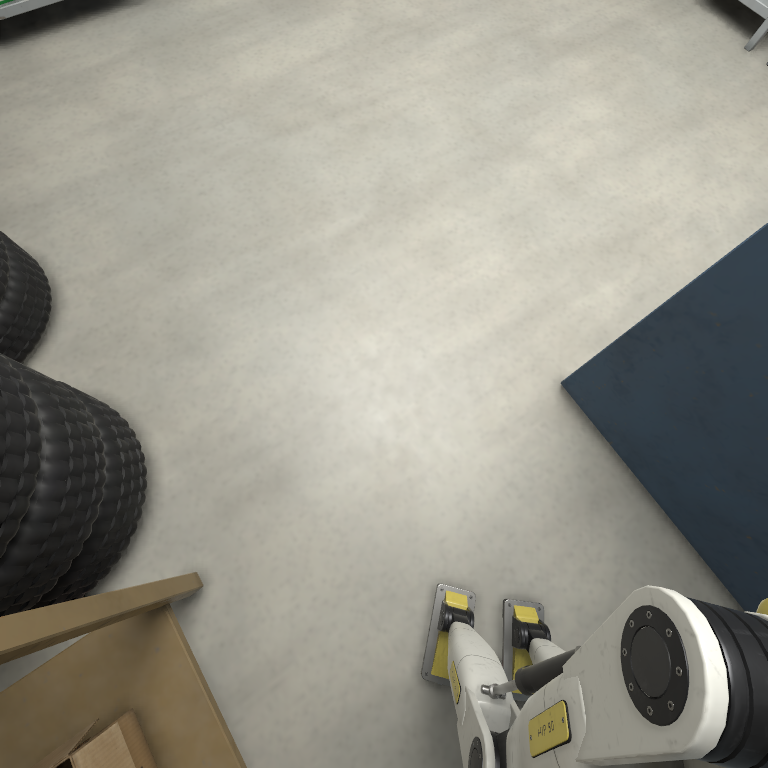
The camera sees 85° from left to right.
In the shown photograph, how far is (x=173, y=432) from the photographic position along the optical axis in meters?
1.246

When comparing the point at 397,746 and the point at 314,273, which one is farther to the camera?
the point at 314,273

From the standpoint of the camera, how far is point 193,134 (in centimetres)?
164.6

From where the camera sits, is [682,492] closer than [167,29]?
Yes

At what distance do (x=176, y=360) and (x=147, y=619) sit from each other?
0.729 meters

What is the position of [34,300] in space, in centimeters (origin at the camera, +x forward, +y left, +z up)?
(128.1, 107.7, 25.7)

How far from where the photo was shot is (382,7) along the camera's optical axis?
1960 millimetres

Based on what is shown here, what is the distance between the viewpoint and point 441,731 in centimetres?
102.6

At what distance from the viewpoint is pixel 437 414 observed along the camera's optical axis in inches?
51.16

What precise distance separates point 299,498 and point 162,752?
0.590 m

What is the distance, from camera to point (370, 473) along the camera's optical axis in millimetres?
1230

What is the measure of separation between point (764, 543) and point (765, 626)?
0.915 meters

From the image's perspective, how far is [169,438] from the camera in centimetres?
124.0

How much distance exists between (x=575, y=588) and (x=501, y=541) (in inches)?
9.05

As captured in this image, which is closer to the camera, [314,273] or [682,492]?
[682,492]

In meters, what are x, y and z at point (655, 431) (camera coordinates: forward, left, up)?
(1.081, -0.706, -0.123)

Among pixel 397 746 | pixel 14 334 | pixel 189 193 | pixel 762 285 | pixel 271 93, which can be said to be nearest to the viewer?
pixel 762 285

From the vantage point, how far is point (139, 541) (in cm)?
114.2

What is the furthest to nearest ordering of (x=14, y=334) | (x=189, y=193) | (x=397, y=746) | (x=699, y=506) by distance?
1. (x=189, y=193)
2. (x=14, y=334)
3. (x=699, y=506)
4. (x=397, y=746)

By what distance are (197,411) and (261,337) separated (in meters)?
0.305

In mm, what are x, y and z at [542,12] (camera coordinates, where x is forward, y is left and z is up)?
(1998, -762, 1785)

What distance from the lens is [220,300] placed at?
4.601 feet

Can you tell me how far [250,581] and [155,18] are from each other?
2.393m
